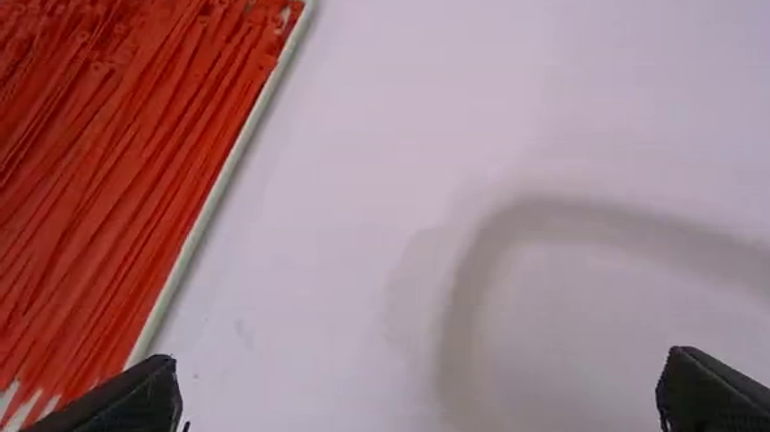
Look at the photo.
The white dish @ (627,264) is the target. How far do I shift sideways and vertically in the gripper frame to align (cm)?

right by 11.0 cm / down by 8.1 cm

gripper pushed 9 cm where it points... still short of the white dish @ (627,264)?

yes

